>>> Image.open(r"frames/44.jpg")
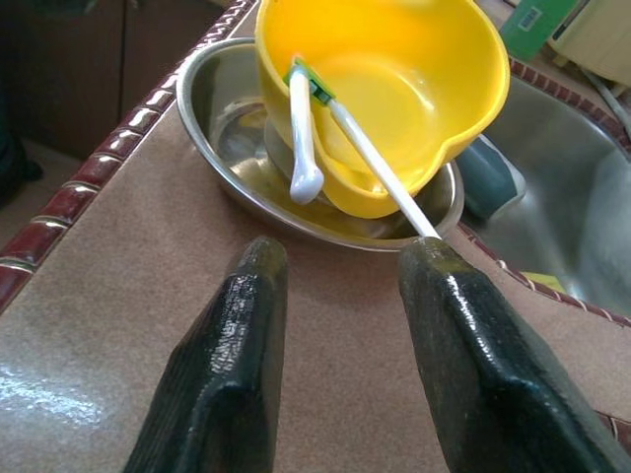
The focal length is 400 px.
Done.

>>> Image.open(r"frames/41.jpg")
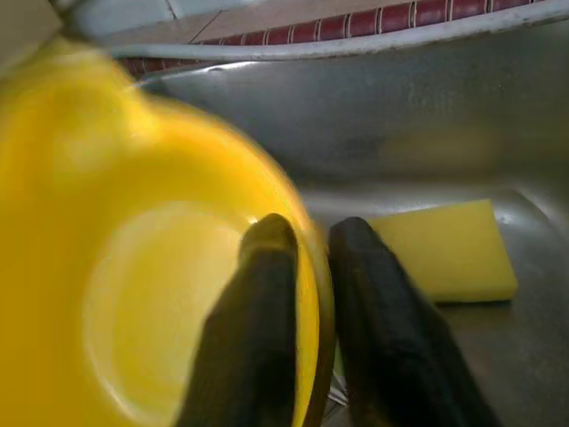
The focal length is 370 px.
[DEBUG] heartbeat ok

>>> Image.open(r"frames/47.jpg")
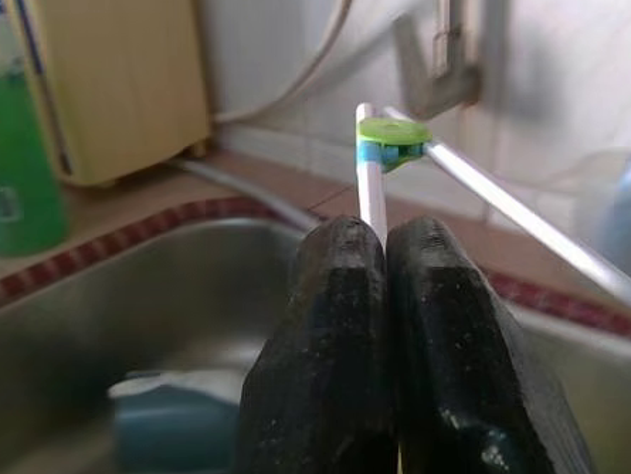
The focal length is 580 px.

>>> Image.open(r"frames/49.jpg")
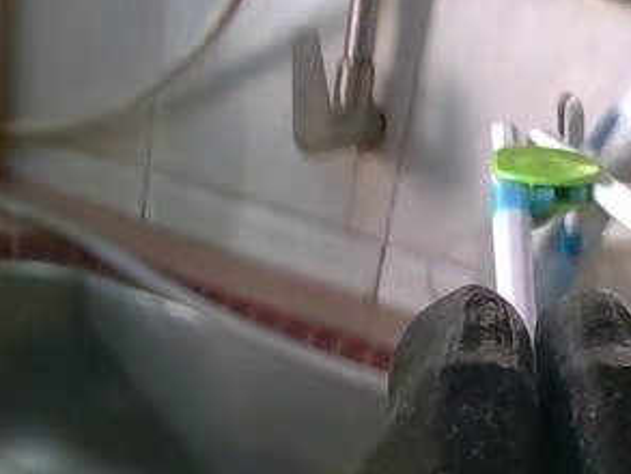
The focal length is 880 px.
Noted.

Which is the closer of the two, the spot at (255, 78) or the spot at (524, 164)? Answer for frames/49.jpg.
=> the spot at (524, 164)
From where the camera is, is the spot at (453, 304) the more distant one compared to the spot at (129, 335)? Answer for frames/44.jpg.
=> no
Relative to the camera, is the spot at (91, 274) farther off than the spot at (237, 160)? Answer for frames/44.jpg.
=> no
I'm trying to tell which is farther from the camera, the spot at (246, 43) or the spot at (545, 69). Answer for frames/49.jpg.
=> the spot at (246, 43)
